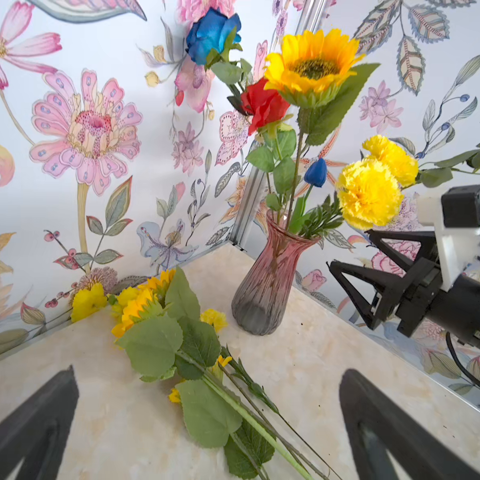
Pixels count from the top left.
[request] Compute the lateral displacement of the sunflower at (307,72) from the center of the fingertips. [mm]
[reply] right by 94 mm
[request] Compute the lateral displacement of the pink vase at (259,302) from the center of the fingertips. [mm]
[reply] right by 93 mm
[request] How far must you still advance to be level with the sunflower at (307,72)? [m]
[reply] 0.234 m
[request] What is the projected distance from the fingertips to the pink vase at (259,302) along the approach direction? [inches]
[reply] 13.0 in
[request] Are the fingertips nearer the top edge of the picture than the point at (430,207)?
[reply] no
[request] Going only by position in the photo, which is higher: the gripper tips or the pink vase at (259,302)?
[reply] the pink vase at (259,302)
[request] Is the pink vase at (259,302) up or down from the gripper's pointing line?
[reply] down
